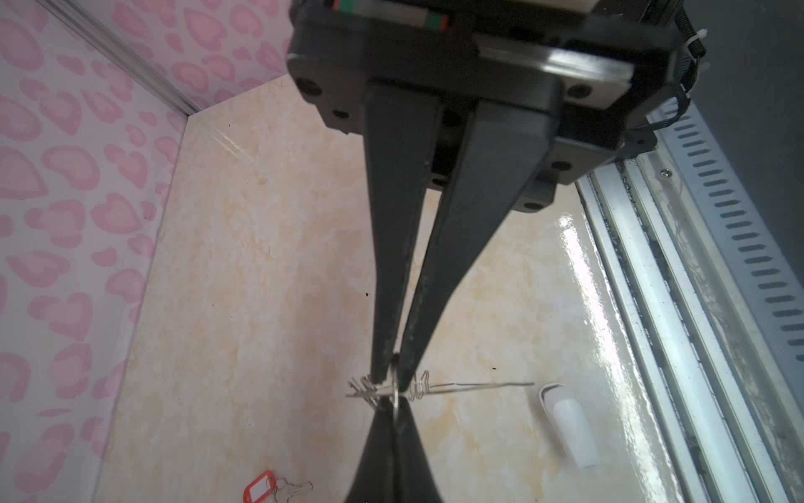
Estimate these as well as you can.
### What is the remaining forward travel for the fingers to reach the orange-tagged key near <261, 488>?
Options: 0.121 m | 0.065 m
0.121 m

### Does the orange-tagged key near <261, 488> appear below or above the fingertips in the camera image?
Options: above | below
below

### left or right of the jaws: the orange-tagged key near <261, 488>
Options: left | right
left

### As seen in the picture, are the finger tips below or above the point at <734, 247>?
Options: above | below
below

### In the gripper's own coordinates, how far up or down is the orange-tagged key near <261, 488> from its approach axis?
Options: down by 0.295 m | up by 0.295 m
down by 0.295 m

